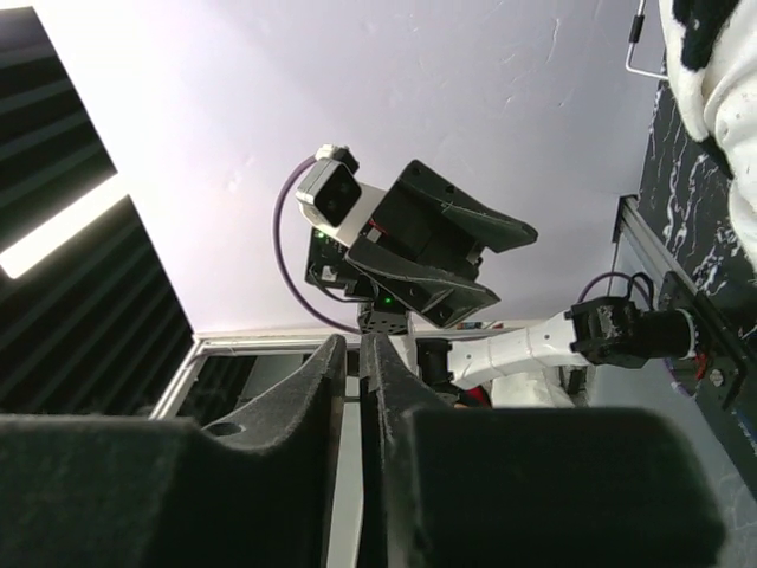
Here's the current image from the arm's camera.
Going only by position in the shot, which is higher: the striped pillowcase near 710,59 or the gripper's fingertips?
the striped pillowcase near 710,59
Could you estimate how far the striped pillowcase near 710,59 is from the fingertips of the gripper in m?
0.211 meters
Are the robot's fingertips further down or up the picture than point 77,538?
up
